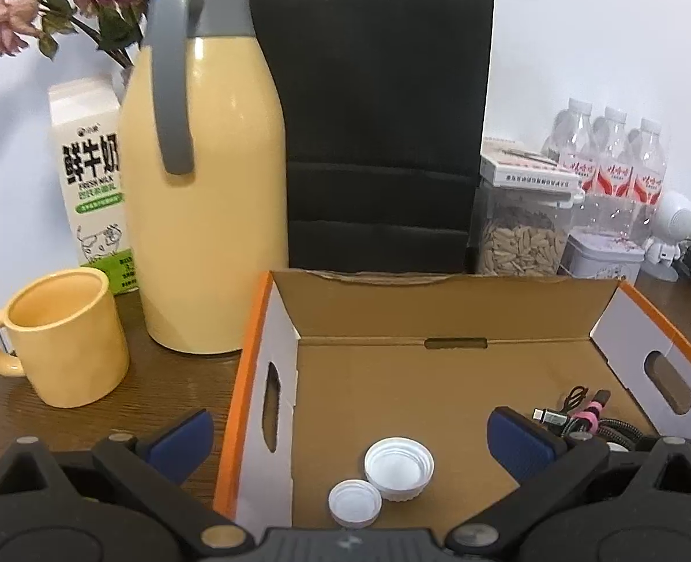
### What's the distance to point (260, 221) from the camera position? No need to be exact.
roughly 32 centimeters

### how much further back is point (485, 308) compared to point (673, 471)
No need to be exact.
roughly 29 centimeters

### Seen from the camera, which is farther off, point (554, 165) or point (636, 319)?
point (554, 165)

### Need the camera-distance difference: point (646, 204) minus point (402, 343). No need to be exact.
roughly 13 centimeters

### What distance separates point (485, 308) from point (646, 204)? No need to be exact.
roughly 36 centimeters

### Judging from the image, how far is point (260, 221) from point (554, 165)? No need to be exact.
roughly 30 centimeters

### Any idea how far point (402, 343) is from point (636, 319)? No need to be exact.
roughly 22 centimeters

